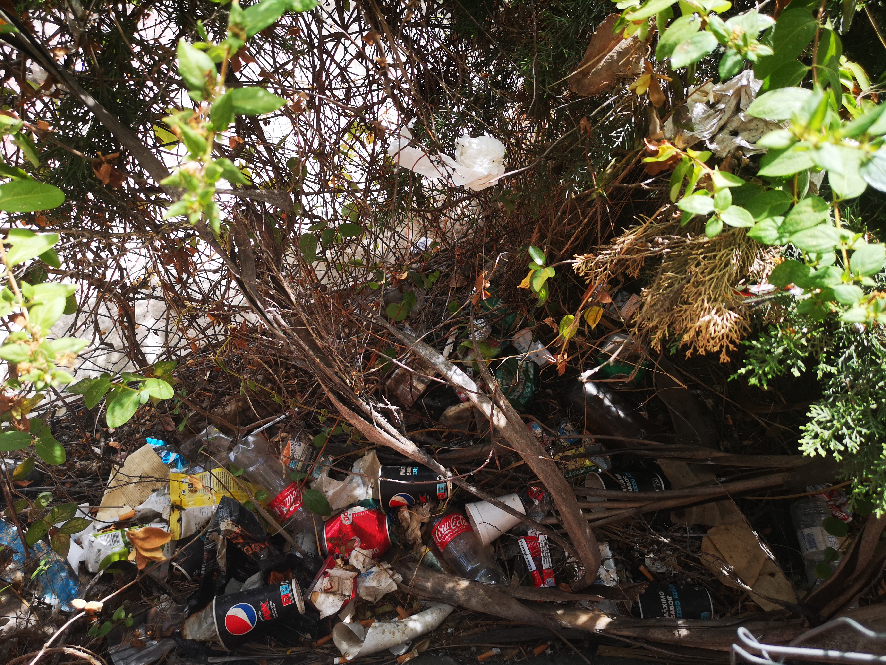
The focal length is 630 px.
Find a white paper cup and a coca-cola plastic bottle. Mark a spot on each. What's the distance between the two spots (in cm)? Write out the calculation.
White paper cup: pixel (493, 517), depth ≈ 92.2 cm
Coca-cola plastic bottle: pixel (278, 490), depth ≈ 101.3 cm
Offset across the image ≈ 33.9 cm
Depth offset = 101.3 − 92.2 = 9.1 cm
Total distance = √(offset across the image² + depth offset²) = √(33.9² + 9.1²) = 35.1 cm
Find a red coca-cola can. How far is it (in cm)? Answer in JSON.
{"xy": [356, 532], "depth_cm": 91.0}
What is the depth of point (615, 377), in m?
0.950
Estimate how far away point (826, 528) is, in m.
0.844
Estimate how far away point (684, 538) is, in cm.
92.5
